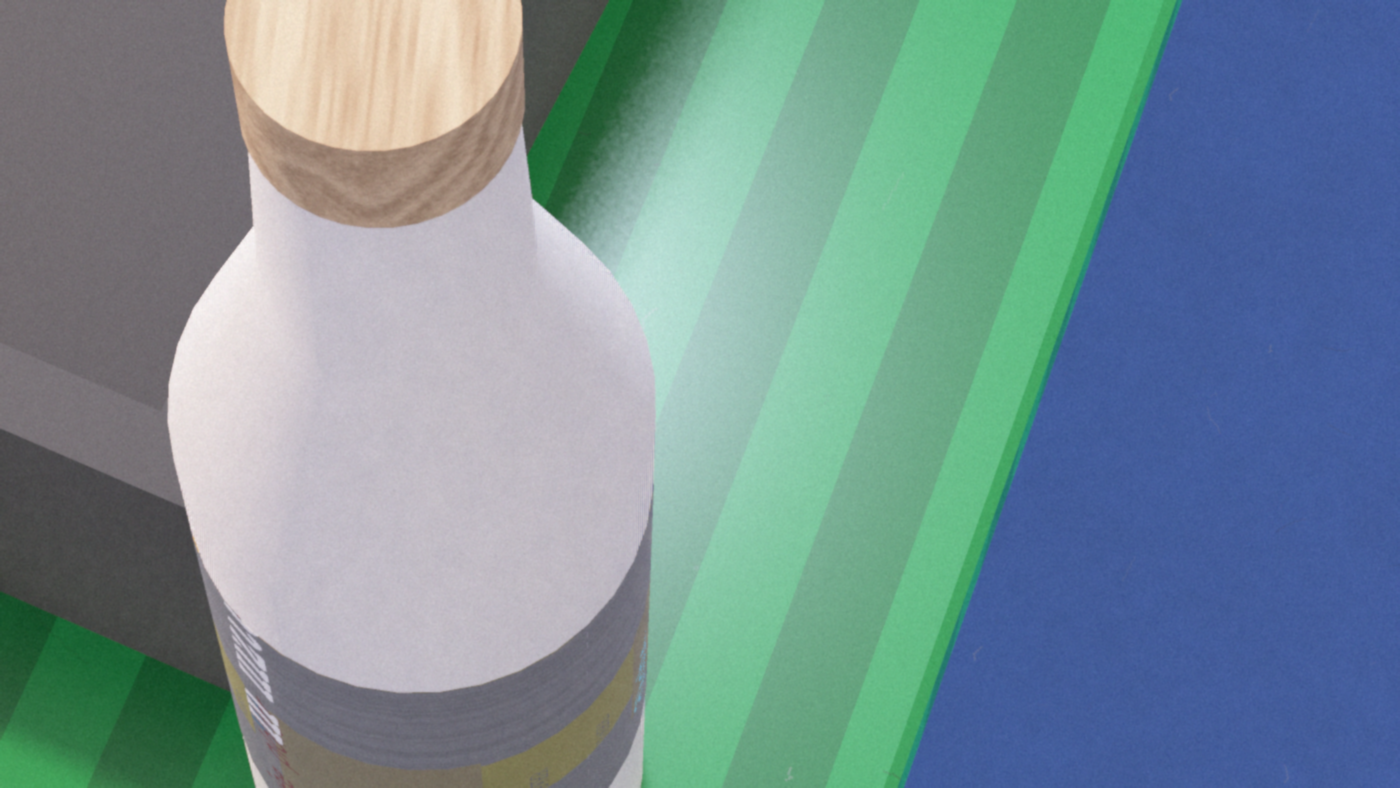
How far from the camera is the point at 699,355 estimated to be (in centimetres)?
62.5

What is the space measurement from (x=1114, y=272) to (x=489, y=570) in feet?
3.664

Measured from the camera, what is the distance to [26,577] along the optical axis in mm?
593

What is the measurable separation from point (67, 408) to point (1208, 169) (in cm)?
108.1

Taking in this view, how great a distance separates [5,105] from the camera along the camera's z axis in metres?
0.638

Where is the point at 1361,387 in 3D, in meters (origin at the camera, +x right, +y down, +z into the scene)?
(0.265, -0.003, 1.532)

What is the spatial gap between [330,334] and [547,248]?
32 millimetres

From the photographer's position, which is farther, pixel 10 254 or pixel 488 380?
pixel 10 254

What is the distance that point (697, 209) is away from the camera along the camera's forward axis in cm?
63.6

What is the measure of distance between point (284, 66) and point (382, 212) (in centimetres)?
1.9

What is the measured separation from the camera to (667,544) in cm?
61.1

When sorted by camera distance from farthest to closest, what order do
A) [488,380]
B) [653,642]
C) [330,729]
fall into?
[653,642], [330,729], [488,380]

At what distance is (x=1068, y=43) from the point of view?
651mm

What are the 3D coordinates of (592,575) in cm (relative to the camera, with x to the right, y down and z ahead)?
(-1.3, 2.2, 46.9)

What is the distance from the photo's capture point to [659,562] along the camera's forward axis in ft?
2.002

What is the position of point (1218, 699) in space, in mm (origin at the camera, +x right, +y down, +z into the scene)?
(200, 118, 1476)

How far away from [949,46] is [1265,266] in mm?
922

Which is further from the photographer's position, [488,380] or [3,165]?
[3,165]

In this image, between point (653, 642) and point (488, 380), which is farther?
point (653, 642)

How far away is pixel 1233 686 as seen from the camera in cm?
147.8

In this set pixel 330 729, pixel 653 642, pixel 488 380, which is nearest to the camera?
pixel 488 380

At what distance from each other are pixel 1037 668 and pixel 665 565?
0.883 metres

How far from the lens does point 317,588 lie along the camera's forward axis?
45.5 centimetres
